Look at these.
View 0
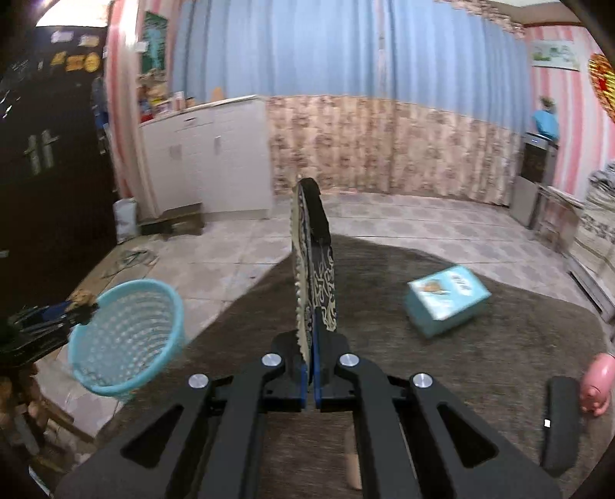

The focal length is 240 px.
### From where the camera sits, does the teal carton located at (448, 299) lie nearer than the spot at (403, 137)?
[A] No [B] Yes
B

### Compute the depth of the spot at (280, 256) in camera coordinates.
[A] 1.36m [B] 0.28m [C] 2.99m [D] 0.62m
A

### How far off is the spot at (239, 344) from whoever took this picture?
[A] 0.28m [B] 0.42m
A

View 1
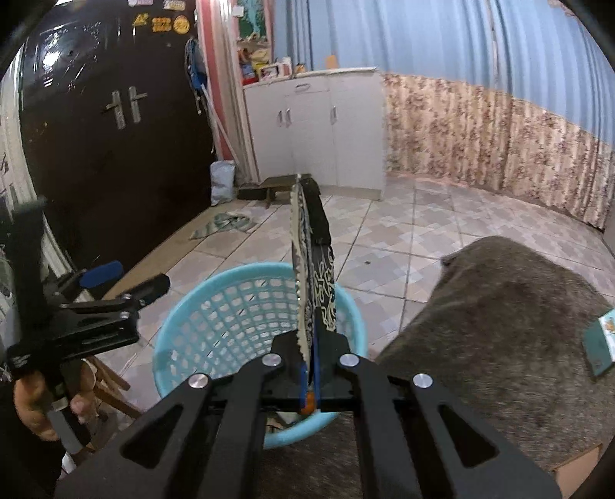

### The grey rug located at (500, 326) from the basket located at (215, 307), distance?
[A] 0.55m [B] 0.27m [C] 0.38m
C

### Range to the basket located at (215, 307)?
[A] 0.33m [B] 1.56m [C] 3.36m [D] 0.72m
A

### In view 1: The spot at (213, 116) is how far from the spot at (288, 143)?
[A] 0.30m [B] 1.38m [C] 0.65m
C

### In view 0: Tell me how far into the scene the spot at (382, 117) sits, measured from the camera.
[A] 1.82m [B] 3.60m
A

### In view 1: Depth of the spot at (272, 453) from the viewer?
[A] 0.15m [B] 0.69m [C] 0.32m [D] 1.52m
A

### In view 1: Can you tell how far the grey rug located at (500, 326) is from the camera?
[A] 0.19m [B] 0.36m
A

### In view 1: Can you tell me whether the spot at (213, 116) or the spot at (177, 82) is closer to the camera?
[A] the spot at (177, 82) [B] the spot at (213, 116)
A

